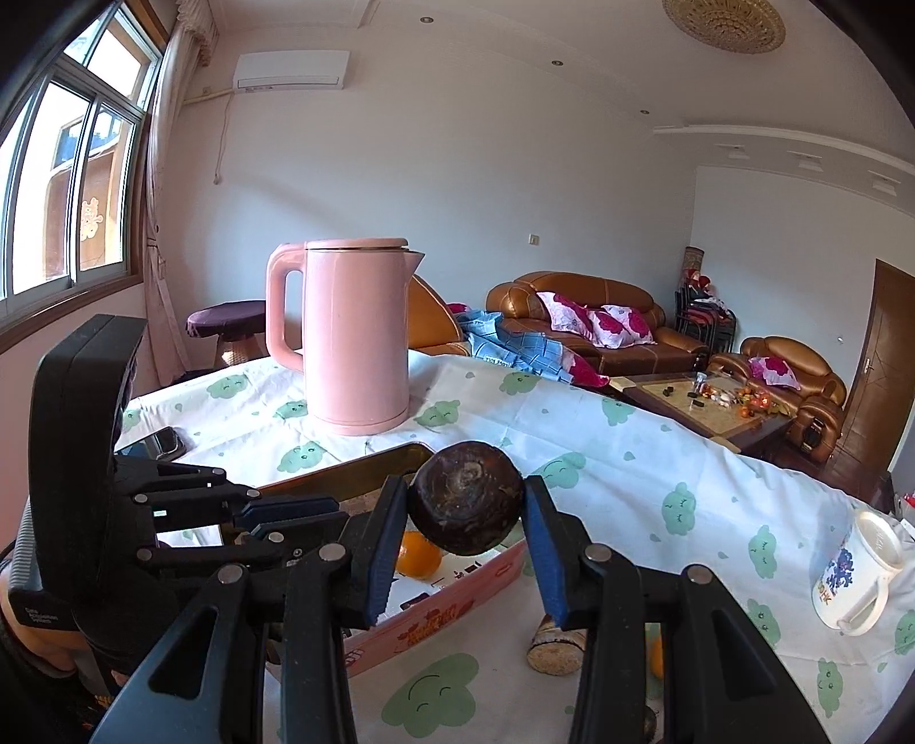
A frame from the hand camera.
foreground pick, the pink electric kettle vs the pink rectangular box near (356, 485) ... the pink rectangular box
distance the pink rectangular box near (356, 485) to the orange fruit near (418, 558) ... 11 centimetres
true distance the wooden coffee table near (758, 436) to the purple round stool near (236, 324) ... 272 centimetres
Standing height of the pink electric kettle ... 21 centimetres
